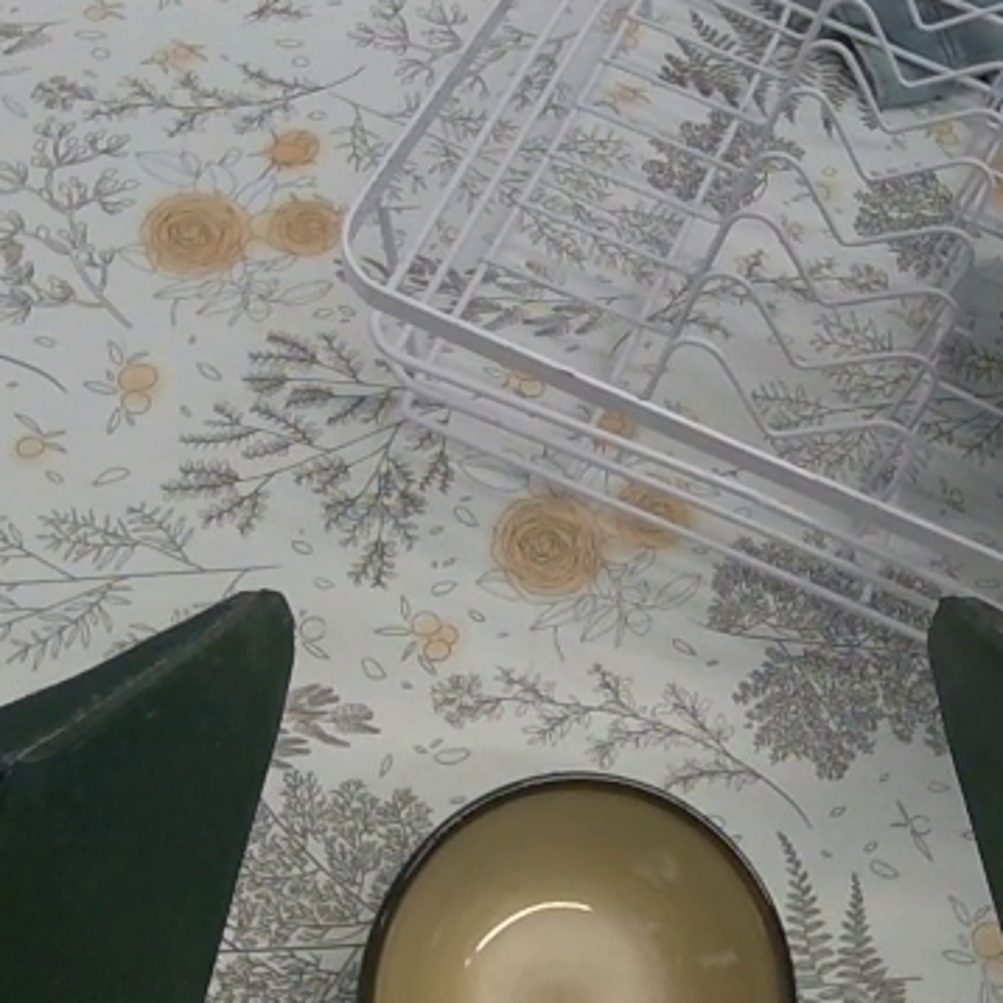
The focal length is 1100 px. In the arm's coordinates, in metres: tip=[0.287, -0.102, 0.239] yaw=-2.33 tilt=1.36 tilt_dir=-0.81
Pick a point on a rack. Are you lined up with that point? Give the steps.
Rack: pixel (713, 289)
Going straight down, the gripper lands at: (484, 839)
Gap right in the picture ≈ 0.083 m
Gap up in the picture ≈ 0.228 m
Picture right, in the arm's axes = (cos(yaw), sin(yaw)) = (cos(-2.33), sin(-2.33)) = (-0.688, -0.725)
Picture up, in the arm's axes = (-sin(yaw), cos(yaw)) = (0.725, -0.688)
Move = gap right × picture right + gap up × picture up = 0.083 × (-0.688, -0.725) + 0.228 × (0.725, -0.688) = (0.108, -0.217) m
New position = tip + move = (0.287, -0.102) + (0.108, -0.217) = (0.395, -0.319) m
Length of the move = √(0.108² + (-0.217)²) = 0.242 m
Lined up (within 0.02 m)? 0.242 ≥ 0.02, so no
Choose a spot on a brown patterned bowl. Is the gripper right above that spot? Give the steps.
Brown patterned bowl: pixel (575, 967)
Going straight down, the gripper lands at: (484, 839)
Gap right in the picture ≈ 0.034 m
Gap up in the picture ≈ -0.028 m
Picture right, in the arm's axes = (cos(yaw), sin(yaw)) = (cos(-2.33), sin(-2.33)) = (-0.688, -0.725)
Picture up, in the arm's axes = (-sin(yaw), cos(yaw)) = (0.725, -0.688)
Move = gap right × picture right + gap up × picture up = 0.034 × (-0.688, -0.725) + (-0.028) × (0.725, -0.688) = (-0.044, -0.005) m
New position = tip + move = (0.287, -0.102) + (-0.044, -0.005) = (0.243, -0.107) m
Length of the move = √((-0.044)² + (-0.005)²) = 0.044 m
Lined up (within 0.02 m)? 0.044 ≥ 0.02, so no
